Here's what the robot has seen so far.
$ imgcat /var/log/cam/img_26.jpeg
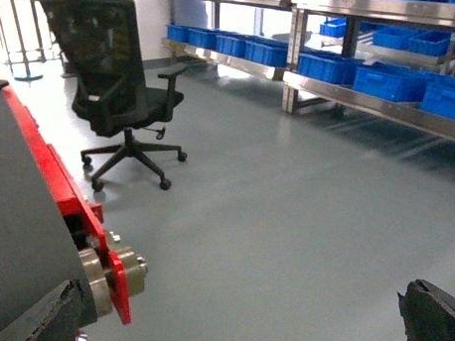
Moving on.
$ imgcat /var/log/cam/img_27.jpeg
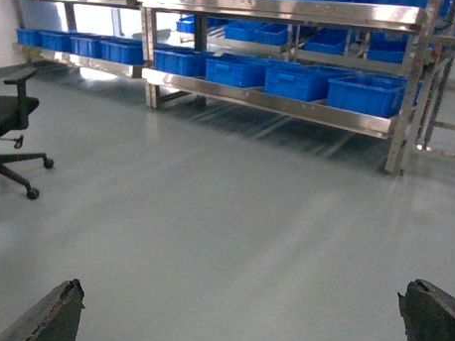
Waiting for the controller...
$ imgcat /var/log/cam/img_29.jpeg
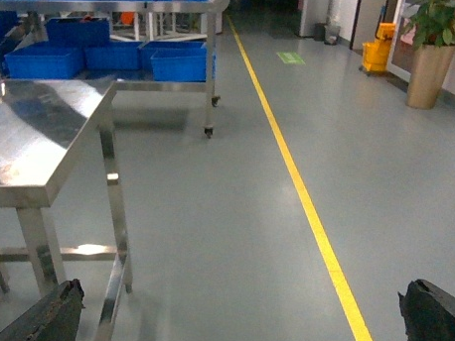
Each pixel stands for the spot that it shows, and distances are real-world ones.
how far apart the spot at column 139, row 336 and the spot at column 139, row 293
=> 0.7 feet
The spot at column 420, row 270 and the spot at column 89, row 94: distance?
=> 4.7 feet
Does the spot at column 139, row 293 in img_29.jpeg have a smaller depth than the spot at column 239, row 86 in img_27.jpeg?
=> Yes
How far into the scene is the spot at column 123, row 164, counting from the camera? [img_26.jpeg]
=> 7.9 feet
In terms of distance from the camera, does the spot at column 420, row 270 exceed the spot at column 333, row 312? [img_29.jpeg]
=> Yes
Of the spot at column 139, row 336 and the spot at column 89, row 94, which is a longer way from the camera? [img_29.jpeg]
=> The spot at column 139, row 336
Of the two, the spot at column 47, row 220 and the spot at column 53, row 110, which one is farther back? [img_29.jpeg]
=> The spot at column 53, row 110
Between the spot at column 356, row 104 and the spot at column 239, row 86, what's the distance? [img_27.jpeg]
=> 2.5 feet
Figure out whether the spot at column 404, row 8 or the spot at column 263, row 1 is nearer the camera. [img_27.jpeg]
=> The spot at column 404, row 8
